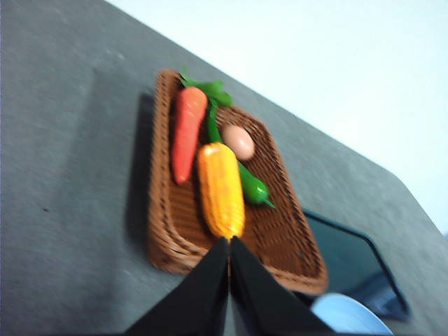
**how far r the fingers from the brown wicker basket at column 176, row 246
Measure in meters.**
0.116

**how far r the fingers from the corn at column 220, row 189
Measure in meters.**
0.213

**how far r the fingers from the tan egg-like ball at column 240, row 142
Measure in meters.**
0.339

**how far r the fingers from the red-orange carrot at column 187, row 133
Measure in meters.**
0.273

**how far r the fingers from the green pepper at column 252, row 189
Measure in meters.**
0.277

